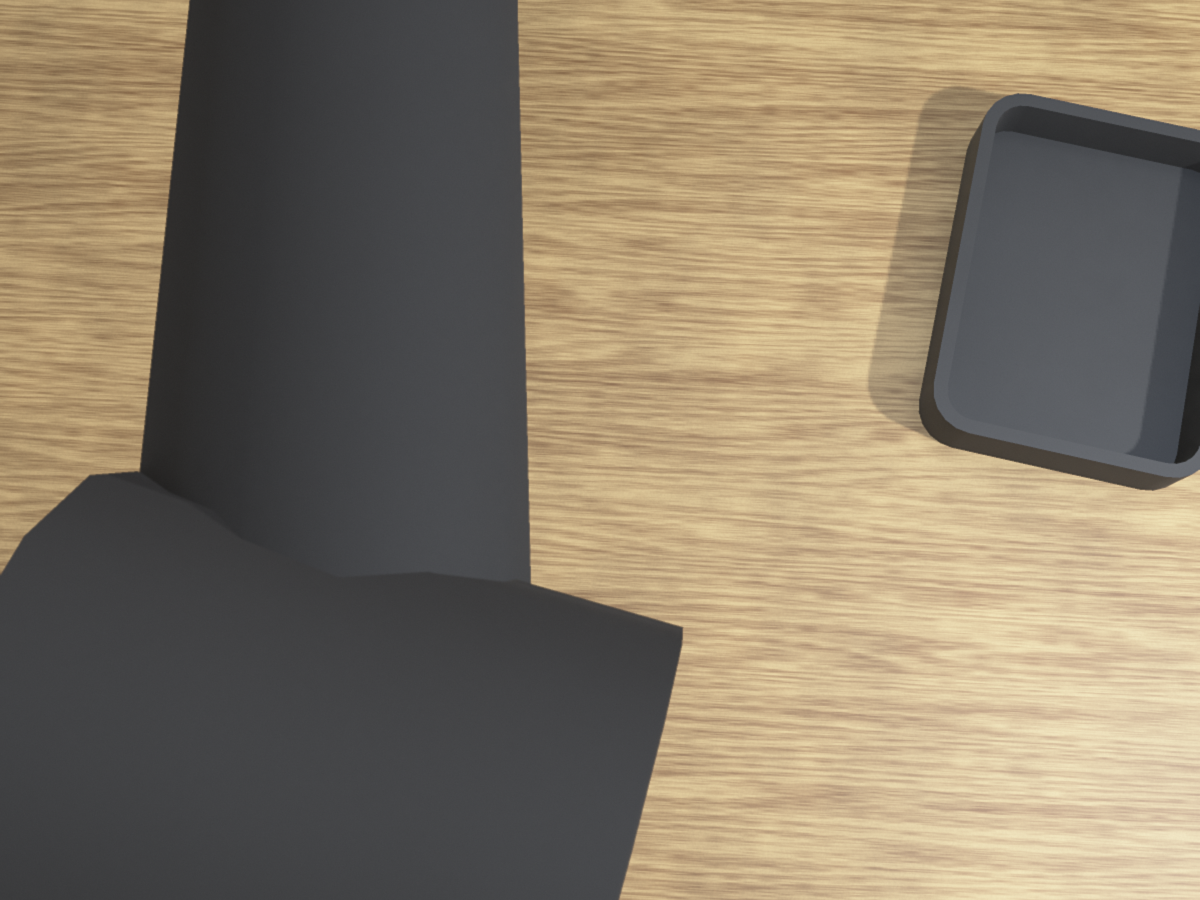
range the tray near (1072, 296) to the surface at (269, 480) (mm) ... 517
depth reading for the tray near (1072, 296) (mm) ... 639
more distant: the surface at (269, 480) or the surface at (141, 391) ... surface at (141, 391)
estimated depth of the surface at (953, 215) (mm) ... 650
